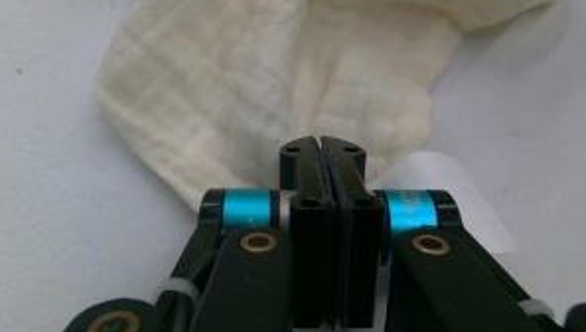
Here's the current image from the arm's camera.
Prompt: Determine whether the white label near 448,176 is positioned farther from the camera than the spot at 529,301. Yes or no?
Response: yes

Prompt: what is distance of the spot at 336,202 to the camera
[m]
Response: approximately 0.080 meters

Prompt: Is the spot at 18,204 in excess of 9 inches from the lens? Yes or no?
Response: no

